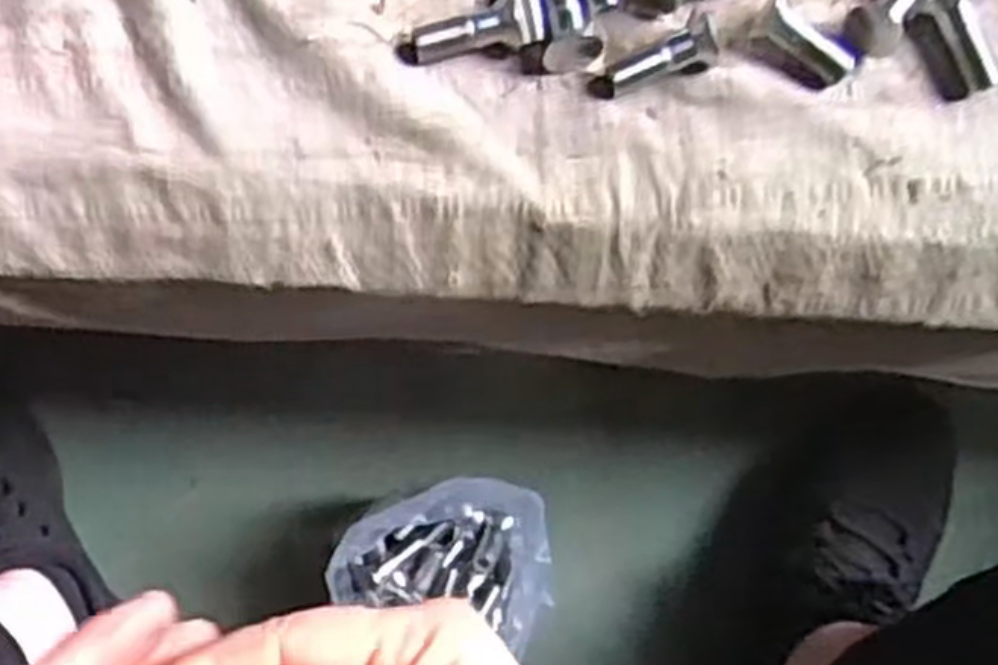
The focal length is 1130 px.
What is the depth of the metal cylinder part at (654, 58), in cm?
37.4
